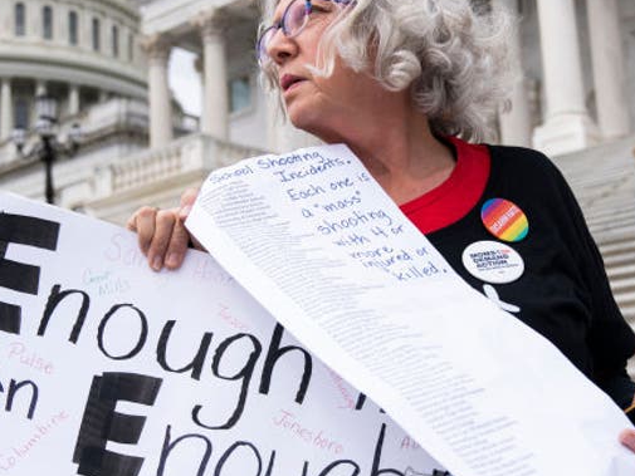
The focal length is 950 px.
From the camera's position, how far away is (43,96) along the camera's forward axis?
1721 cm

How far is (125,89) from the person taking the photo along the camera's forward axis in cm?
7479

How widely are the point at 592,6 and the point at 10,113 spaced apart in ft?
176

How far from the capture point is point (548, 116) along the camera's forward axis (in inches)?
927

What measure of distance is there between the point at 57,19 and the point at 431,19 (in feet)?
256

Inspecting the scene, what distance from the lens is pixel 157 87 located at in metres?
37.3

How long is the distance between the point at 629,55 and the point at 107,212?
16654mm

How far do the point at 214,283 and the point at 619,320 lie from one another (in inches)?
31.9

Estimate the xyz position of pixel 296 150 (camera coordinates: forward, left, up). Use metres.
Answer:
(2.05, 0.04, 0.19)

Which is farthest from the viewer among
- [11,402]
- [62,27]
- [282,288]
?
[62,27]

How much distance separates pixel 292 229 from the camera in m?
1.71

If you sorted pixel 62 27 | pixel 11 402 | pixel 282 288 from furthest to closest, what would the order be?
pixel 62 27, pixel 11 402, pixel 282 288

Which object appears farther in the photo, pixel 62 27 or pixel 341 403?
pixel 62 27

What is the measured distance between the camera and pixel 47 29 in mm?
75398

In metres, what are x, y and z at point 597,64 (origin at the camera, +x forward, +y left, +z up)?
(26.28, -7.84, 4.84)

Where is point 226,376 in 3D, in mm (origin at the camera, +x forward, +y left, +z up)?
(1775, 168, -260)

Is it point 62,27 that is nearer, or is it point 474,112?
point 474,112

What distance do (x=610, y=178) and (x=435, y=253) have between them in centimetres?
1412

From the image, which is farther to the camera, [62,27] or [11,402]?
[62,27]

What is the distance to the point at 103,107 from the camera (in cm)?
4585

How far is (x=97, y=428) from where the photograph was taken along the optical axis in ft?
5.99

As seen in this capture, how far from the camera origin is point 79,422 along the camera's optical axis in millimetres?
1840

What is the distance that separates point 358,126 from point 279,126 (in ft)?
1.97
